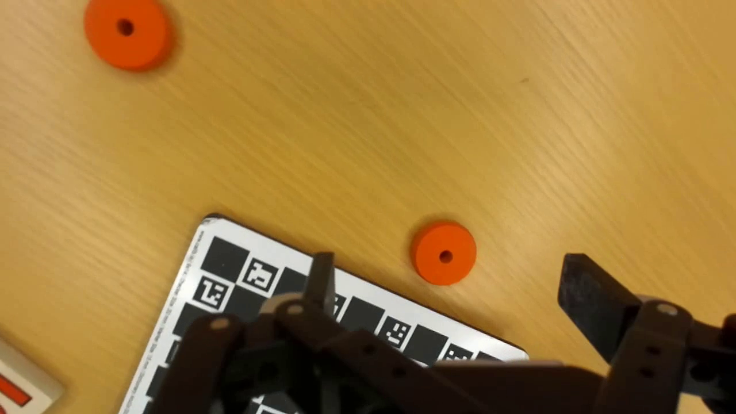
In the real world, how wide is the orange circle? I need it in inches. Answer in a sentence.
The estimated width of the orange circle is 1.5 inches.
